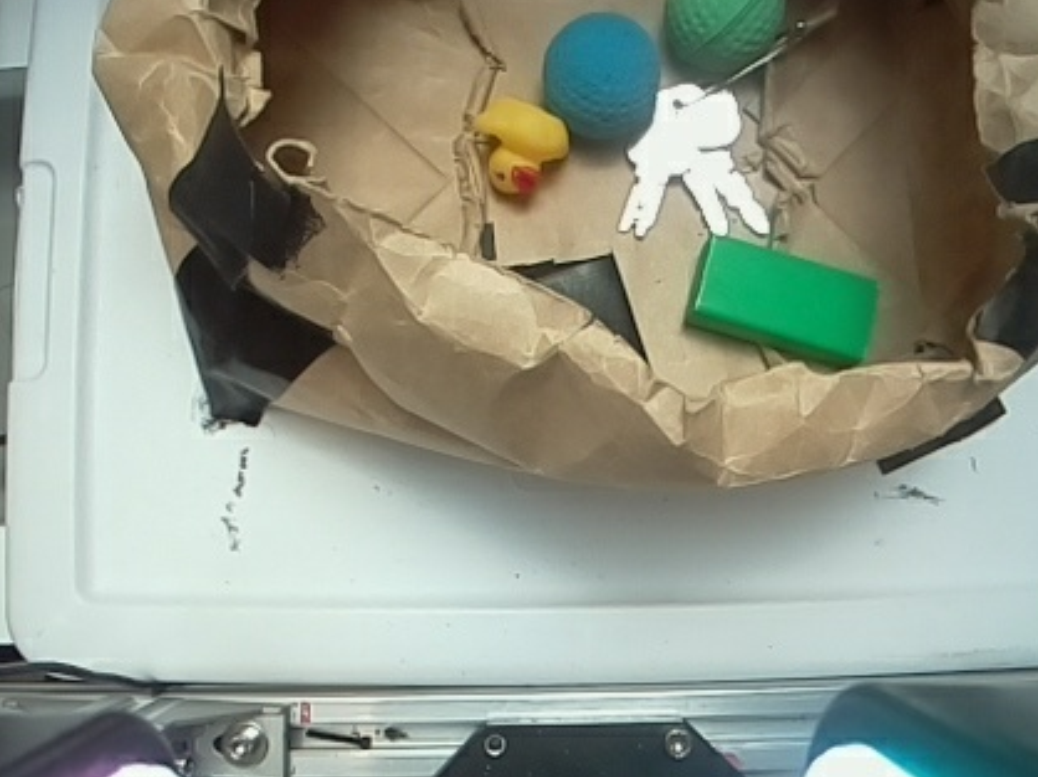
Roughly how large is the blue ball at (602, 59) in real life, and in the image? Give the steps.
Physical size ≈ 4.2 cm
Endpoints: (602, 13), (602, 140)
Size in the image = 140 − 13 = 127 px
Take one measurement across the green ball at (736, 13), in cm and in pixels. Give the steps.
Physical size ≈ 4.0 cm
Endpoints: (666, 13), (783, 13)
Size in the image = 783 − 666 = 117 px
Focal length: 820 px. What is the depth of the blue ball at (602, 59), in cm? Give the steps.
Depth = focal length × physical size ÷ size in the image = 820 × 4.2 ÷ 127 = 27.1 cm
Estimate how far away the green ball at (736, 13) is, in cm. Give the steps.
Depth = focal length × physical size ÷ size in the image = 820 × 4.0 ÷ 117 = 28.0 cm
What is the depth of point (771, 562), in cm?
28.8
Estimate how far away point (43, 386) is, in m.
0.30
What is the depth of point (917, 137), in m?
0.28
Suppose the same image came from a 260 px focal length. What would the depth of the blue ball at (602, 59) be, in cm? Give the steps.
Depth = focal length × physical size ÷ size in the image = 260 × 4.2 ÷ 127 = 8.6 cm
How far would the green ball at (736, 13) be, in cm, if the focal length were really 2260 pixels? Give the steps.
Depth = focal length × physical size ÷ size in the image = 2260 × 4.0 ÷ 117 = 77.3 cm
